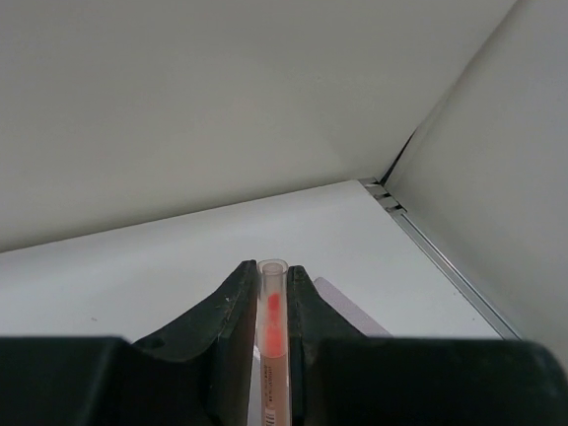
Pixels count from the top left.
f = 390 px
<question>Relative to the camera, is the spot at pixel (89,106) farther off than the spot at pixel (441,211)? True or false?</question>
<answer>false</answer>
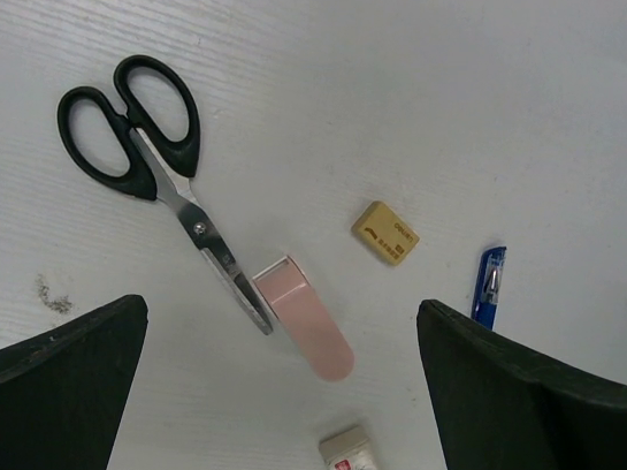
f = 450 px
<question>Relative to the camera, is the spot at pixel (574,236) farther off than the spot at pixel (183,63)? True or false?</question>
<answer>true</answer>
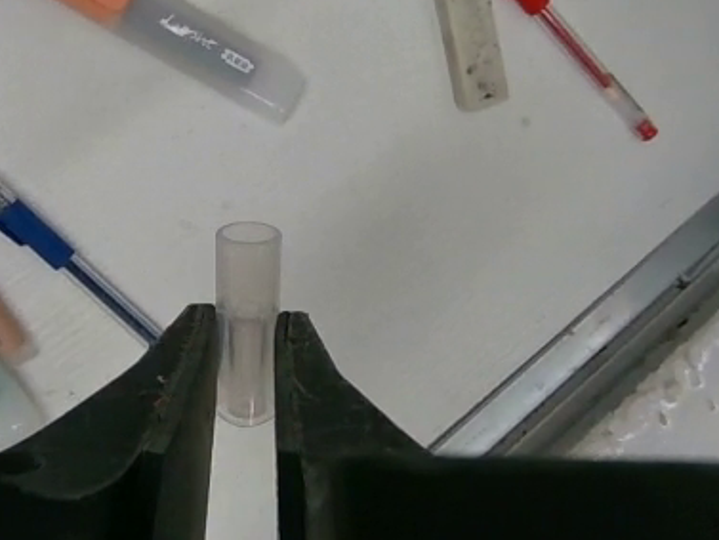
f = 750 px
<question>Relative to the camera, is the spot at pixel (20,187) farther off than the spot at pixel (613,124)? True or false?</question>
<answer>false</answer>
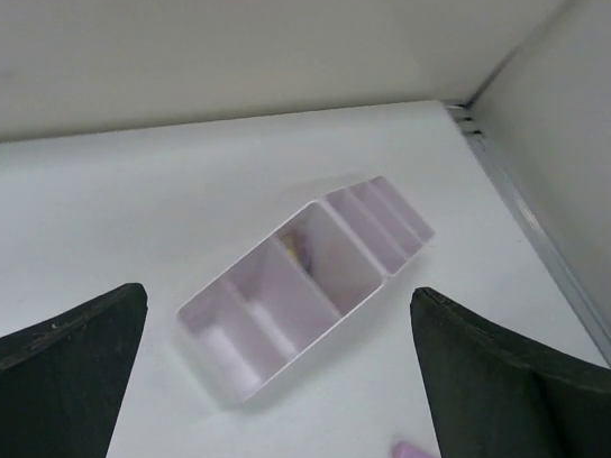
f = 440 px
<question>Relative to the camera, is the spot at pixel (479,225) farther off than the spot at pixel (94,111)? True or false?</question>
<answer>true</answer>
